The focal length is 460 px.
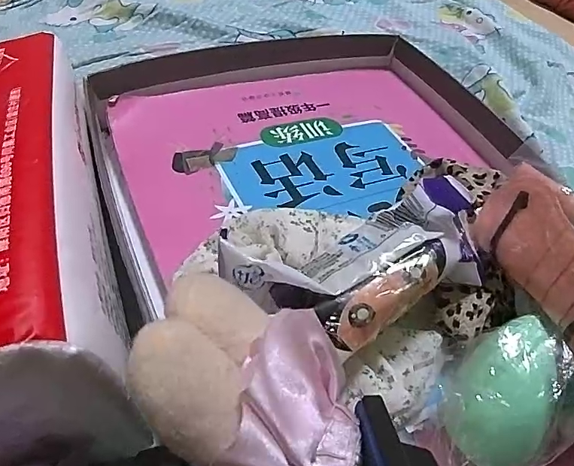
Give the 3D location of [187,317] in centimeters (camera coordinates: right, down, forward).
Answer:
(-2.3, 1.9, 10.2)

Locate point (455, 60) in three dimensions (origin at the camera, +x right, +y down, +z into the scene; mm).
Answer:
(139, -147, 350)

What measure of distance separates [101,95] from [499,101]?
265 millimetres

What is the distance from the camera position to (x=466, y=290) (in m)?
0.178

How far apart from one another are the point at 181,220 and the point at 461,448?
15.5cm

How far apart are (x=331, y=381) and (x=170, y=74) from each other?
0.748 ft

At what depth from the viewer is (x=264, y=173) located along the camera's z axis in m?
0.241

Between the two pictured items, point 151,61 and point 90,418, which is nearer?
point 90,418

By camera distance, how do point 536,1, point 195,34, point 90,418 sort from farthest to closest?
point 536,1 → point 195,34 → point 90,418

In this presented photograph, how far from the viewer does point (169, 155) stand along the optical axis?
24.1cm

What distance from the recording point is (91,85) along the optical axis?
243 mm

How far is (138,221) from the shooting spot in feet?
0.690

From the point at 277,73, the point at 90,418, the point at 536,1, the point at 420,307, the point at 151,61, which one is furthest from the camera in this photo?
the point at 536,1

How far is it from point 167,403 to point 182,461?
1.4 cm

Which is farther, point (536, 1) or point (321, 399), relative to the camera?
point (536, 1)

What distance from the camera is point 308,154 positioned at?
0.256m

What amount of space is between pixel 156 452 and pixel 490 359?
113 millimetres

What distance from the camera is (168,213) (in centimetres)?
21.6

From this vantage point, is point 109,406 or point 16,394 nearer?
point 16,394

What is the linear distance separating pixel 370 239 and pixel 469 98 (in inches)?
6.94

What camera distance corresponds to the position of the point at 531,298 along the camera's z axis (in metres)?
0.159

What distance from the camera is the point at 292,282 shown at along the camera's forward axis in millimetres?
144

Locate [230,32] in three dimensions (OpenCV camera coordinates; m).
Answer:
(-0.047, -0.170, 0.362)
